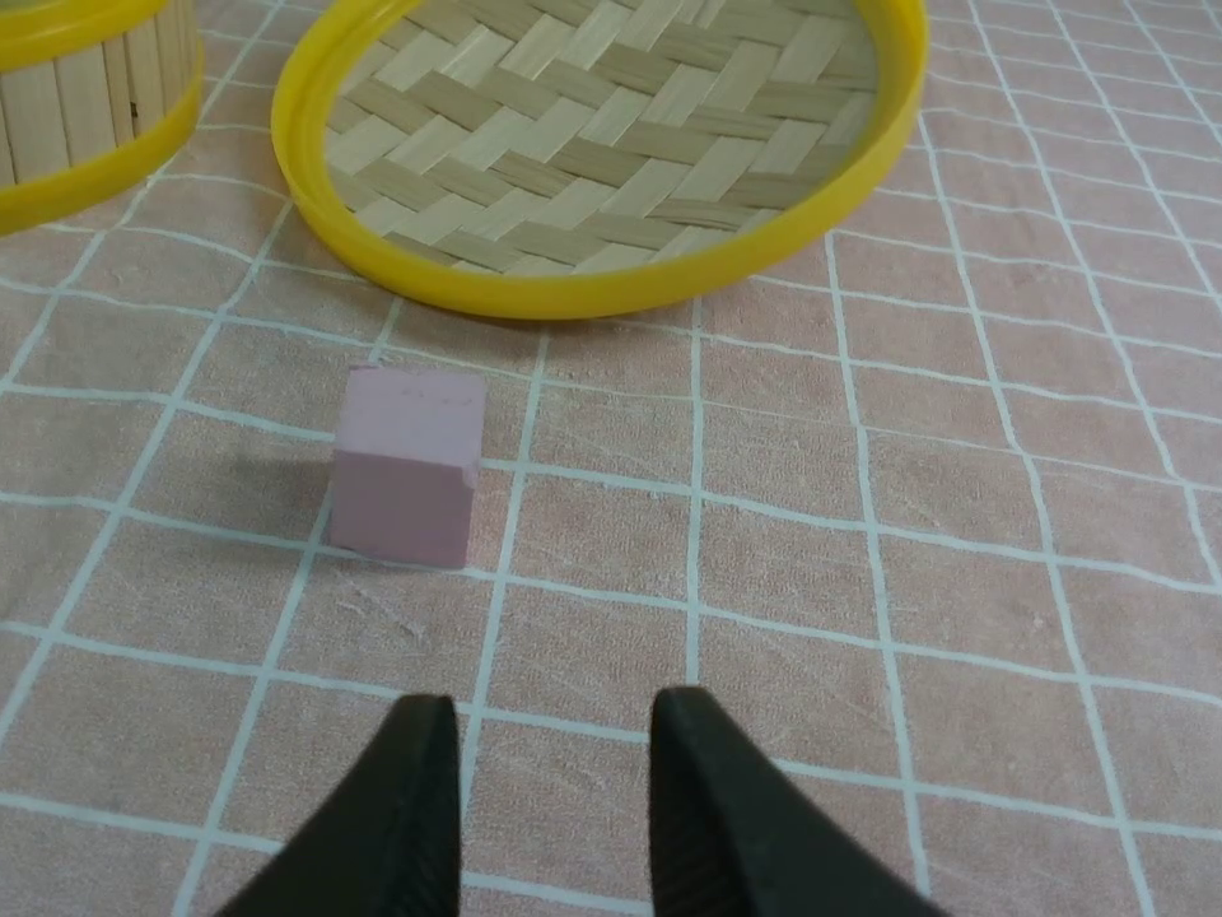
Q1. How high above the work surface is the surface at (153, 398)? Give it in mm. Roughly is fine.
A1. approximately 0 mm

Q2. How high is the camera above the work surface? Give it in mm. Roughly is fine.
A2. approximately 216 mm

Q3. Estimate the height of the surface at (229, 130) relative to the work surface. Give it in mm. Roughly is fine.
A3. approximately 0 mm

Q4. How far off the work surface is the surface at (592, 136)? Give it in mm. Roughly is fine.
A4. approximately 20 mm

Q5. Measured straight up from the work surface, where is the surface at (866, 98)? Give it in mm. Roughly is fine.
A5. approximately 54 mm

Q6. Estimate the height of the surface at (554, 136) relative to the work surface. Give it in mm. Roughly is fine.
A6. approximately 17 mm

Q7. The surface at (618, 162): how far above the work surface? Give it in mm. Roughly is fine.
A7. approximately 21 mm

